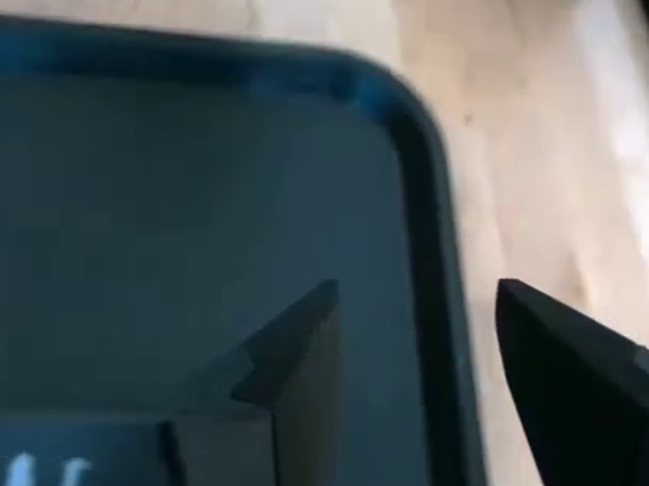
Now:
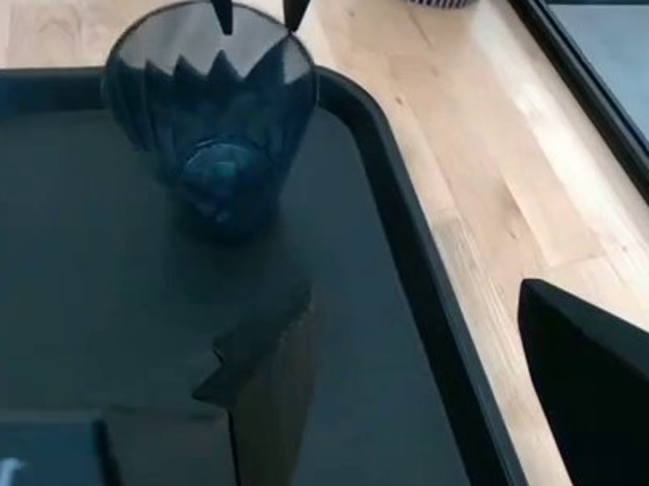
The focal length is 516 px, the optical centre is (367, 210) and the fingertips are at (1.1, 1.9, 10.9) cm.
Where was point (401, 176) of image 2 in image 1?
[444, 214]
